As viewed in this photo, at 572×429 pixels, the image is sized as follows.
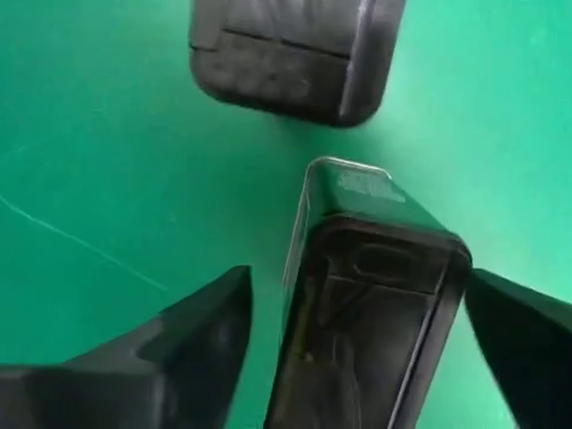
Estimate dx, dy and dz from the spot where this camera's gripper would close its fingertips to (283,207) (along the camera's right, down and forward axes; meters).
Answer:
(-0.023, -0.022, 0.045)

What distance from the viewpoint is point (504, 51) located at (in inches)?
5.22

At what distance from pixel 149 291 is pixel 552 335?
0.474ft

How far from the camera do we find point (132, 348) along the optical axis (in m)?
0.06

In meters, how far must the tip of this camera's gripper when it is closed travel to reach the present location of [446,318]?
0.03

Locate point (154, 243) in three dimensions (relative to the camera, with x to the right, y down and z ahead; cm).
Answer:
(-5.2, 1.2, 15.9)

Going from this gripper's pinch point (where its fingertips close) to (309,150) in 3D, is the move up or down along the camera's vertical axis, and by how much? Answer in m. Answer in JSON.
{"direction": "up", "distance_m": 0.043}

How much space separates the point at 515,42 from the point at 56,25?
0.530 feet

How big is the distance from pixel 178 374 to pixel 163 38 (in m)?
0.12

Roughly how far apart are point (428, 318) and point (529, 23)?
11.8 cm

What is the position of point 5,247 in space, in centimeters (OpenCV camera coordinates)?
(-11.0, 1.3, 16.3)

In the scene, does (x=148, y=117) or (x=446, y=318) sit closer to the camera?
(x=446, y=318)

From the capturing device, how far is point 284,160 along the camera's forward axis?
0.484 feet

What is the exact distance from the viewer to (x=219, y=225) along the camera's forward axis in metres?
0.16

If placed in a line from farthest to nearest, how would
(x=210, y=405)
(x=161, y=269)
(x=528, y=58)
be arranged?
1. (x=161, y=269)
2. (x=528, y=58)
3. (x=210, y=405)

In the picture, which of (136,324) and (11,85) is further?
(136,324)

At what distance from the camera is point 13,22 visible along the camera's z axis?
14.1cm

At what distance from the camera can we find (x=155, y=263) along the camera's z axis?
0.530 ft

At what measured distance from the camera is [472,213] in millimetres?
149

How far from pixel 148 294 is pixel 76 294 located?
0.096ft

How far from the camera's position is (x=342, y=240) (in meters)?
0.08

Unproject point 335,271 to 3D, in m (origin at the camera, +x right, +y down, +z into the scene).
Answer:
(0.010, 0.012, 0.079)

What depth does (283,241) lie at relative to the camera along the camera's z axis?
156mm

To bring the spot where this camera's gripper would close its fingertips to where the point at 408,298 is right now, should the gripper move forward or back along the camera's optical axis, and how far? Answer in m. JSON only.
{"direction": "back", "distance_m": 0.027}

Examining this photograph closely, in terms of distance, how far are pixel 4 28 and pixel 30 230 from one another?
0.07 meters

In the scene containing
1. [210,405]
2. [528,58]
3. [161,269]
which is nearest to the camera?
[210,405]

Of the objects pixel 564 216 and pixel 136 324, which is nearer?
pixel 564 216
